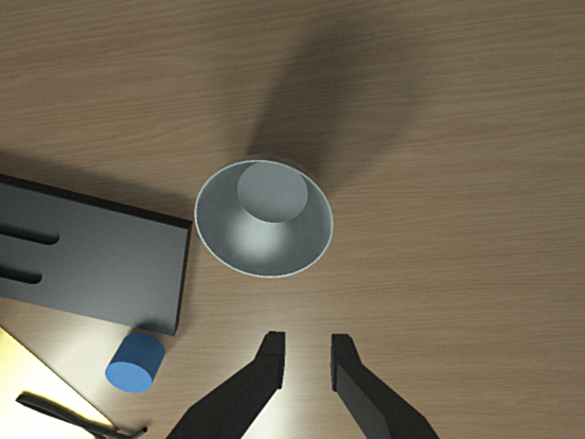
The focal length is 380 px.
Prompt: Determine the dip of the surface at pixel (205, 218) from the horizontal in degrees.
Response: 78

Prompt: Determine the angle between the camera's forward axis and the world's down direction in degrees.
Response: 33

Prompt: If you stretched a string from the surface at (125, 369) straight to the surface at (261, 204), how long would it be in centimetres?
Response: 18.6

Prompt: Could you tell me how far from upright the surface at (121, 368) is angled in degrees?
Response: 90

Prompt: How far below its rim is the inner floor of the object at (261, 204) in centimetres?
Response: 3.7

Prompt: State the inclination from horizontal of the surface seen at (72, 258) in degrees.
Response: 0

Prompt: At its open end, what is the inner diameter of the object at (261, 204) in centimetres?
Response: 7.9

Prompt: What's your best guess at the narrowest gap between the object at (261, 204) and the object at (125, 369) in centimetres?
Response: 14.5

